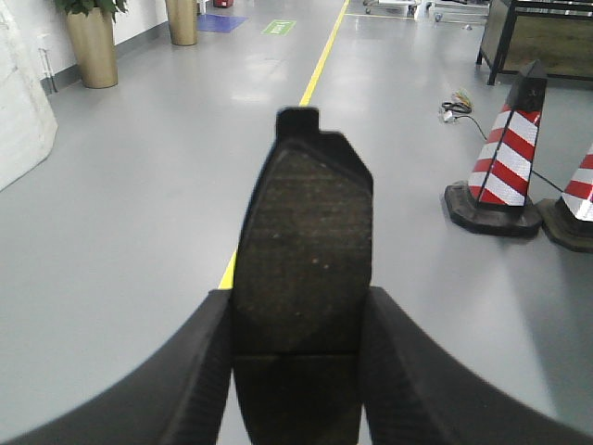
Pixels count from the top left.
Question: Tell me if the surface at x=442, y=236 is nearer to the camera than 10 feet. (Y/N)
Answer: Y.

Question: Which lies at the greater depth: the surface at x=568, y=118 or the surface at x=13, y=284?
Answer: The surface at x=568, y=118.

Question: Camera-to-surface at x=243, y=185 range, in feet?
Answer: 7.1 feet.

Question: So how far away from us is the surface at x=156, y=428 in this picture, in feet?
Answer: 0.2 feet.

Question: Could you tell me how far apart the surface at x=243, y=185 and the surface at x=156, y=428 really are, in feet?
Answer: 7.0 feet.

